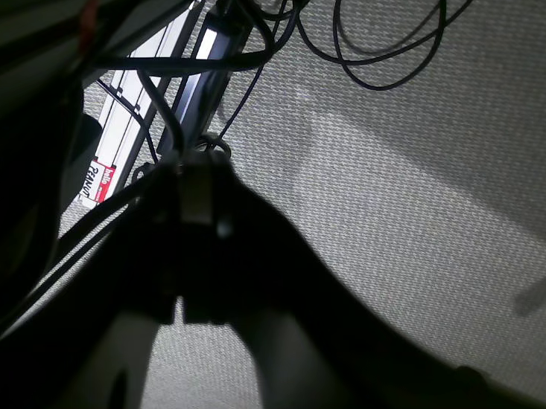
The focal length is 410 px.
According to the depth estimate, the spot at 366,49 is 0.566 m from the camera.
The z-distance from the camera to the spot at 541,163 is 0.659 m.
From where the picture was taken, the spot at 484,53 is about 0.572 m away.
